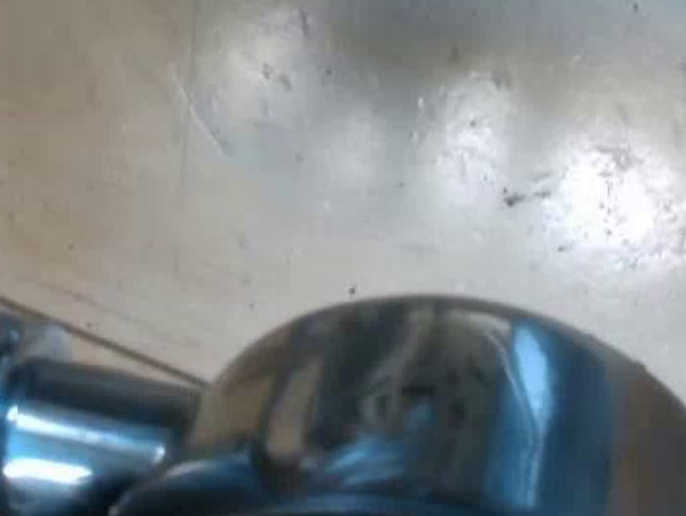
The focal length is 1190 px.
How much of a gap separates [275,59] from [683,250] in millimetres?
114

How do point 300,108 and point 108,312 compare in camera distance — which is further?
point 108,312

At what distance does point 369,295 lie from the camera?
31.4cm

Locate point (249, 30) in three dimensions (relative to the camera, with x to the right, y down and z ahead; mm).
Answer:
(-24, -58, 313)

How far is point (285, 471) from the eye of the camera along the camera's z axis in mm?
92

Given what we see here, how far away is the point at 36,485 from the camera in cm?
12.7

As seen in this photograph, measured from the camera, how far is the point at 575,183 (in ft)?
0.914

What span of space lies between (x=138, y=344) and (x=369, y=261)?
3.36 inches

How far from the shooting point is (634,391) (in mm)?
105

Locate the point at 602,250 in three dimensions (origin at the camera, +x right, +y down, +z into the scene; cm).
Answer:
(6.1, -0.2, 27.9)

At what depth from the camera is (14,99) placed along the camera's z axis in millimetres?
358

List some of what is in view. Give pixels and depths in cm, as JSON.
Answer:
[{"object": "glossy table", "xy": [543, 48], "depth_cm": 27.5}, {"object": "holder", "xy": [406, 420], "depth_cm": 9.3}]

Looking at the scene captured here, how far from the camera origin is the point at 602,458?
0.095 meters

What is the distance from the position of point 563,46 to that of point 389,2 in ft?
0.148

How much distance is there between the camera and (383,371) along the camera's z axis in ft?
0.326

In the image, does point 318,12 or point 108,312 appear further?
point 108,312

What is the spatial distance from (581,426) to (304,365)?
0.025m

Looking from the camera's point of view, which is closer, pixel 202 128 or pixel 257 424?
pixel 257 424
